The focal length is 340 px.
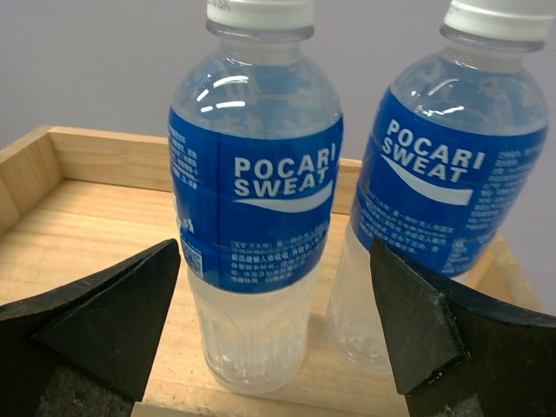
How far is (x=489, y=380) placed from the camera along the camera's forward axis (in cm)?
6.2

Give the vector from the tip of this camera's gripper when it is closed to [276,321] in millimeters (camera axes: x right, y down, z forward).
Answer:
(2, 33, 5)

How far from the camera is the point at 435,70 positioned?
0.120 metres

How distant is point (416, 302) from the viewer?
0.095 metres

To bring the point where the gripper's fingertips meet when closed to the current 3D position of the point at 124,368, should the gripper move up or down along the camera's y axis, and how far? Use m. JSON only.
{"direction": "down", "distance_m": 0.030}

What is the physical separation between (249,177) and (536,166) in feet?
1.583

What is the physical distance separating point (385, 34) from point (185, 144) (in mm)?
350

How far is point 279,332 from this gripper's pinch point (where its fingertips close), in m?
0.044

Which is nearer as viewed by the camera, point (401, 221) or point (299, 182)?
point (299, 182)

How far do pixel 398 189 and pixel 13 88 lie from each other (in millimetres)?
584

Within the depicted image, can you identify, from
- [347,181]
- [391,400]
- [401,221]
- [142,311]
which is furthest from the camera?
[347,181]

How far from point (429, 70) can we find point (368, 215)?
62 mm

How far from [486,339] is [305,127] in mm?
70

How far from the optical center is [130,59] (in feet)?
1.429

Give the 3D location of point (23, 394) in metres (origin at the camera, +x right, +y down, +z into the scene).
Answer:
(-0.051, 0.037, 0.066)

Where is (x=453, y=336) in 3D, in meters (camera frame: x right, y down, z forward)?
(0.037, 0.028, 0.073)

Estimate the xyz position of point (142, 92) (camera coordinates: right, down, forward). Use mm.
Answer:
(-194, -155, 462)

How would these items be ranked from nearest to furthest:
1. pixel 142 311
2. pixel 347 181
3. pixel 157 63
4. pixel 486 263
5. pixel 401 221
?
pixel 142 311 → pixel 401 221 → pixel 486 263 → pixel 347 181 → pixel 157 63

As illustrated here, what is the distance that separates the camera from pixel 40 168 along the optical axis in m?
0.307

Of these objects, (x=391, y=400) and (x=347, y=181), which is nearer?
(x=391, y=400)

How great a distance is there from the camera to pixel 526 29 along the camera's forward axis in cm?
10.1

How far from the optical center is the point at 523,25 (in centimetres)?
10.0

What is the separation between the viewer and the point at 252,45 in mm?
99

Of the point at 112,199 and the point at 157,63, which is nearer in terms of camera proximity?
the point at 112,199

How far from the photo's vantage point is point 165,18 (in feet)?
1.309

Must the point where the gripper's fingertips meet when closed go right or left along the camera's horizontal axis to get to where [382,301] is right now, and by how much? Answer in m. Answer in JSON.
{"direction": "right", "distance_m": 0.042}

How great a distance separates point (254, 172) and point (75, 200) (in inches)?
11.13
